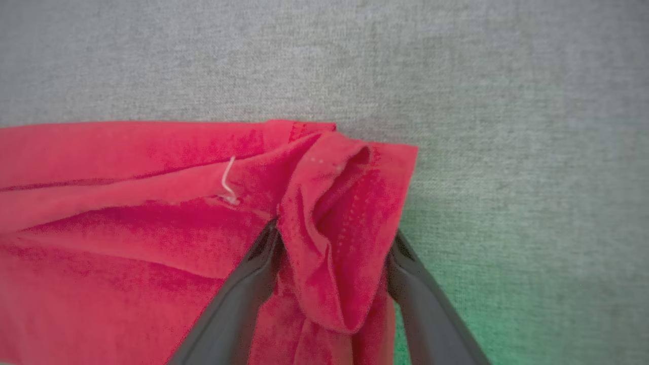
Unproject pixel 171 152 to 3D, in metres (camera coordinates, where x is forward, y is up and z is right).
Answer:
(0.110, 0.013, -0.068)

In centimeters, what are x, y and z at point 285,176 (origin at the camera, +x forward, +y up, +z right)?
(9.5, 0.2, -1.5)

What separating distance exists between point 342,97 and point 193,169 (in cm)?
6.9

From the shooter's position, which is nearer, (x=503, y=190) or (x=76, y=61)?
(x=503, y=190)

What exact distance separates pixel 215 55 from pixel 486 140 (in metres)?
0.12

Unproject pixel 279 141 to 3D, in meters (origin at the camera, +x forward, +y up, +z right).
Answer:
(0.098, 0.016, -0.017)

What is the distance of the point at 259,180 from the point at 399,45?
78 millimetres

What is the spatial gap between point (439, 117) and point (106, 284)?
0.533 ft

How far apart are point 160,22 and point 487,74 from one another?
15.8 cm

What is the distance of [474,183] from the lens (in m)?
0.09

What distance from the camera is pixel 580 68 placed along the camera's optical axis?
86 mm

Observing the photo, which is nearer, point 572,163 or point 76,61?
point 572,163

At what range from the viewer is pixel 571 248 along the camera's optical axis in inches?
3.19

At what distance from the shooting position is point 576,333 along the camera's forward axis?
0.08 metres

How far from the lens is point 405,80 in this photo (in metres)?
0.10

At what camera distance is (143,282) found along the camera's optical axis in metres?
0.11

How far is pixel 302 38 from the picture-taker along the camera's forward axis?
11.0cm

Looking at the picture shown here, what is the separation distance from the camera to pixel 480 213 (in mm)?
87

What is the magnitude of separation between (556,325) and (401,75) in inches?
4.11

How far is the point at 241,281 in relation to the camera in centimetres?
7.3

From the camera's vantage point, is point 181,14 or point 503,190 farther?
point 181,14
